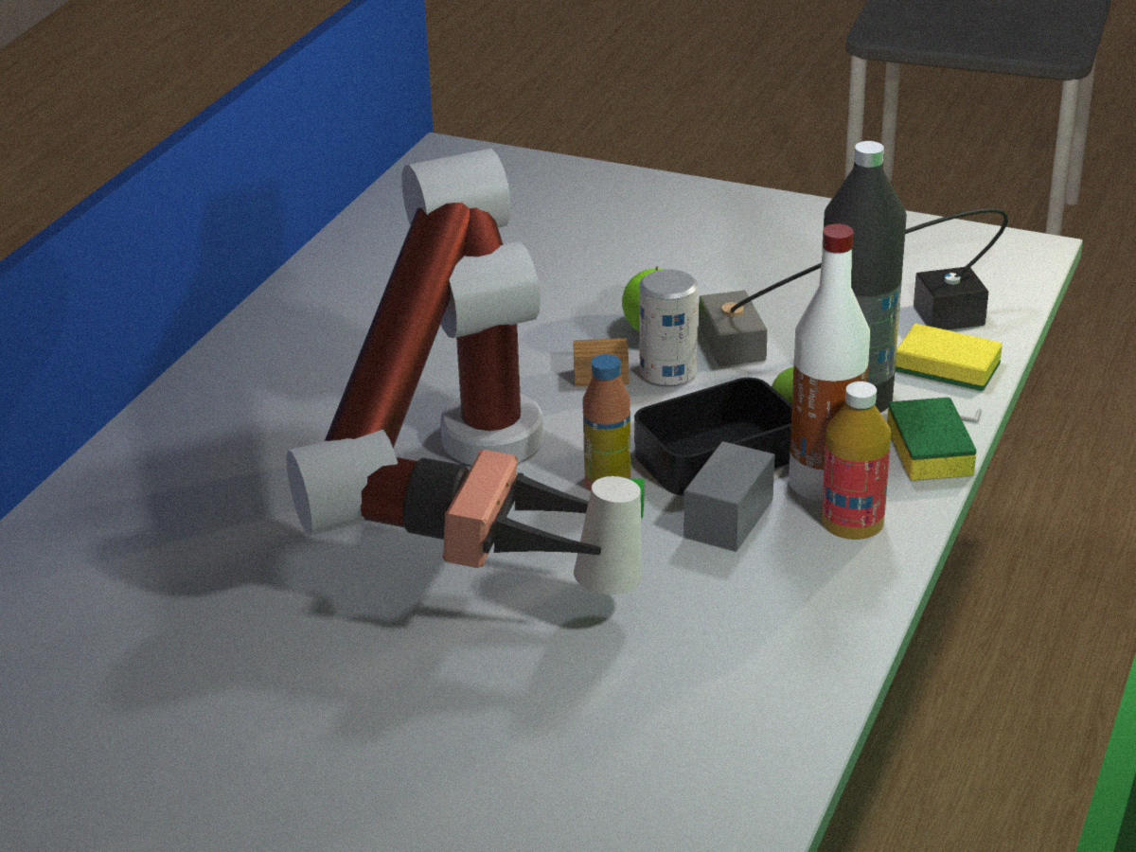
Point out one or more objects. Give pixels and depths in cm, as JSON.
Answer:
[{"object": "sponge", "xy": [949, 357], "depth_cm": 232.2}, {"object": "bottle", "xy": [856, 467], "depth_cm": 203.5}]

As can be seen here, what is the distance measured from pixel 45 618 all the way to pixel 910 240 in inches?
47.77

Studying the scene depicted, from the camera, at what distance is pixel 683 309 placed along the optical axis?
89.85 inches

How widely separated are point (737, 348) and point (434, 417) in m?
0.363

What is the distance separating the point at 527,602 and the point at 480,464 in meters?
0.147

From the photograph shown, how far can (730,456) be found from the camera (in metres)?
2.109

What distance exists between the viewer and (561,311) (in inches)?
97.94

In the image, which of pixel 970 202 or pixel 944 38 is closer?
pixel 944 38

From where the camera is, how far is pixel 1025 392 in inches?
138.98

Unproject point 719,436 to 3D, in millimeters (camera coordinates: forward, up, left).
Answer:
(2243, -12, -168)

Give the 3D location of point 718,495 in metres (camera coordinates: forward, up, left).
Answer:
(2.051, -0.070, -0.152)

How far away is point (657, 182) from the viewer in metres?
2.776

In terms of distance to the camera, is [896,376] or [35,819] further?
[896,376]

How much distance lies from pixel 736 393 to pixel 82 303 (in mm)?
724

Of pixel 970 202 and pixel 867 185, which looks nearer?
pixel 867 185

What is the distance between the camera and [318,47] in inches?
101.58

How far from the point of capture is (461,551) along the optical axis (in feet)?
6.295

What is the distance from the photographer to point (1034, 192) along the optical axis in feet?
13.655
